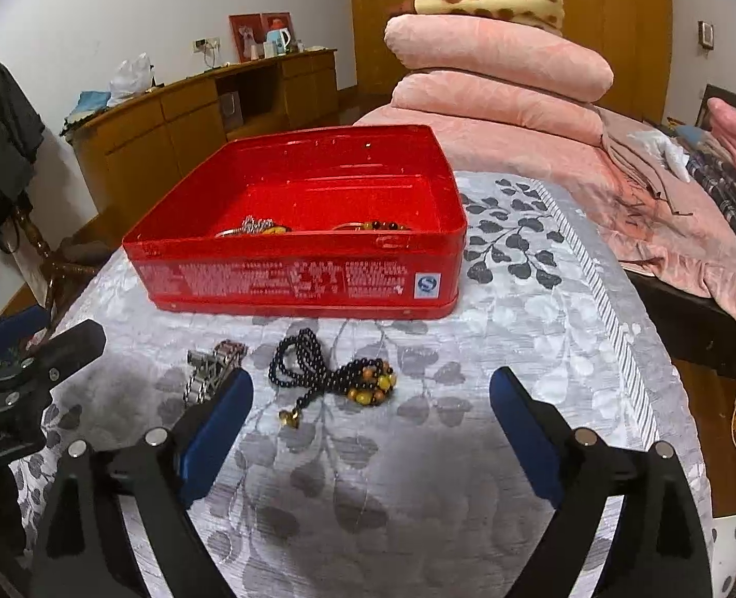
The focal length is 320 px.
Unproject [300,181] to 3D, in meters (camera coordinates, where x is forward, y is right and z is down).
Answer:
(0.376, -0.086, -0.148)

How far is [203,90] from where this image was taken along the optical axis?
128.6 centimetres

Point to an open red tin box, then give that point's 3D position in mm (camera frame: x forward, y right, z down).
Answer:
(299,280), at (192, -42, -11)

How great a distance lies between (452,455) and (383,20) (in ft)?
13.49

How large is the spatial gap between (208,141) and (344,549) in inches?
74.76

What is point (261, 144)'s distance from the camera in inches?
13.47

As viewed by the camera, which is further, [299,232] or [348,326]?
[348,326]

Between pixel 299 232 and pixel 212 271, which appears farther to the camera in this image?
pixel 212 271

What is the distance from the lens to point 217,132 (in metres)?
1.50

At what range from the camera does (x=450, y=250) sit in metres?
0.17

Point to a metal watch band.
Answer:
(211, 373)

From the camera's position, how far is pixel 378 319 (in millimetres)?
213

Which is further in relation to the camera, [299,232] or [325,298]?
[325,298]

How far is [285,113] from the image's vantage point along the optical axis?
193.8cm

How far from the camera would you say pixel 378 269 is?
0.18m

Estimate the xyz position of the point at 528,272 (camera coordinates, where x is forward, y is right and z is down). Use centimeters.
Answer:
(23.5, 13.0, -2.0)

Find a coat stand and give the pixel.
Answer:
(36, 239)

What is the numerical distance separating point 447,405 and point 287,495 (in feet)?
0.32

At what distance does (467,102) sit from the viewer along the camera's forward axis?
0.71 metres

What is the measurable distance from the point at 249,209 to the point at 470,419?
31.6 cm

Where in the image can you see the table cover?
(527,311)
